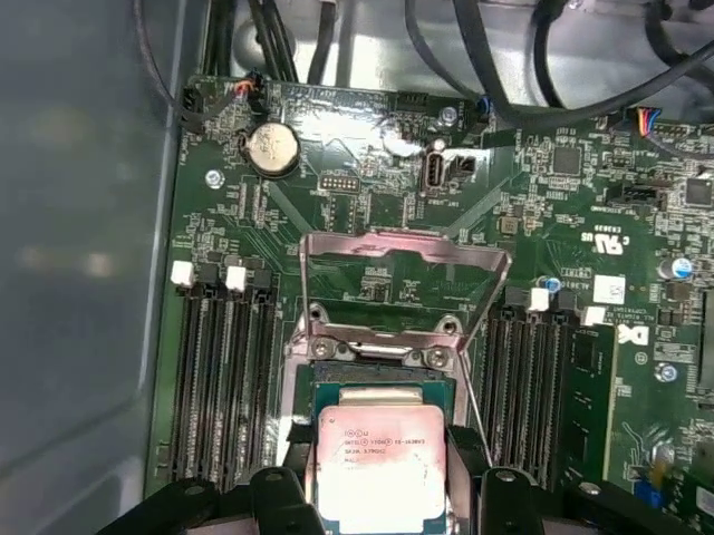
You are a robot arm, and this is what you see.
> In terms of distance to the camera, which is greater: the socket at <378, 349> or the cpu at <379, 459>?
The socket
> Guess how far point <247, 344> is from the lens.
Around 18.1 centimeters
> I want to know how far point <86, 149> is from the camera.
Around 12.6 centimeters
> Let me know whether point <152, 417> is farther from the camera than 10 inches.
Nope
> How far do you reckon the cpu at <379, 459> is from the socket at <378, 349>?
Around 4.3 centimeters
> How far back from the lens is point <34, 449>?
Around 11.5 centimeters
